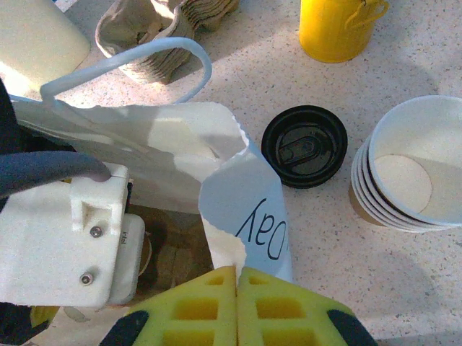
In pixel coordinates with the origin at the top-left and y increasing downward, which has the smaller y value: the black lid or the yellow cup?
=> The yellow cup.
Moving sideways at a steady speed, the yellow cup would exit the picture slowest by heading which way, right or left?
=> Left.
If y coordinates were measured upward from the bottom edge of the photo, which of the black lid or the yellow cup would have the smaller y?
=> The black lid.
